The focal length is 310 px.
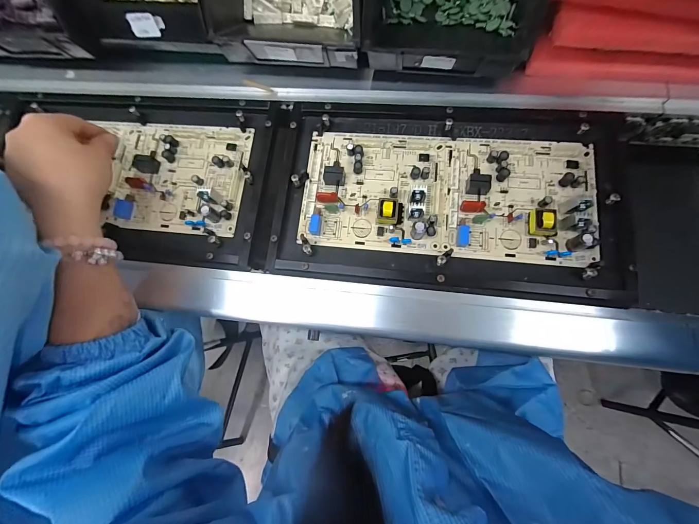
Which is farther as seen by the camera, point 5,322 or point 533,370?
point 533,370

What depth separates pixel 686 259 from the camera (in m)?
0.409

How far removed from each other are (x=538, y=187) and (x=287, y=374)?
42.2 centimetres

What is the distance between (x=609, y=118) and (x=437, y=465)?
1.209ft

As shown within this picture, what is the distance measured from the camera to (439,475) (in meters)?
0.236

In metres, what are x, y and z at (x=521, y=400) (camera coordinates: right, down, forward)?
(0.234, 0.189, 0.424)

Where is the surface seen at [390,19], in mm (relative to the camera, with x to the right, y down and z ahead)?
(44, -262, 335)

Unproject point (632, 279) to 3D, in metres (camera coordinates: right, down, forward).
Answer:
(0.250, 0.015, 0.275)

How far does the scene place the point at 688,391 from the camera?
797 mm

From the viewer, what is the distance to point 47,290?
0.216 metres

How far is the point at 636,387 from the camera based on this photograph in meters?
0.841

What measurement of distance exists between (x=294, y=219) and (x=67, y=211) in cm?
18.5

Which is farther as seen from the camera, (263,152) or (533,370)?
(533,370)

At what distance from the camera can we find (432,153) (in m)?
0.328

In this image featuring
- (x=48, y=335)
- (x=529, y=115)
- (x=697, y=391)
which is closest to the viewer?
(x=48, y=335)

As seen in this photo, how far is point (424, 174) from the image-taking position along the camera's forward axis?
315mm

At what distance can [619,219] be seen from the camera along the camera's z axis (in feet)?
0.960

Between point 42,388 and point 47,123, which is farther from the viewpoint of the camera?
point 47,123

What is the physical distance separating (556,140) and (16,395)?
0.518m

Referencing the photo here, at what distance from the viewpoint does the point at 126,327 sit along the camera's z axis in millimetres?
270

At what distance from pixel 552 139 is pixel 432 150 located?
0.404 feet

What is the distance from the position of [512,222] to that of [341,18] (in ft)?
0.878

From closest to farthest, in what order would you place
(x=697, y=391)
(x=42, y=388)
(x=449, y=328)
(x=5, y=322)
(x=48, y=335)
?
1. (x=5, y=322)
2. (x=42, y=388)
3. (x=48, y=335)
4. (x=449, y=328)
5. (x=697, y=391)
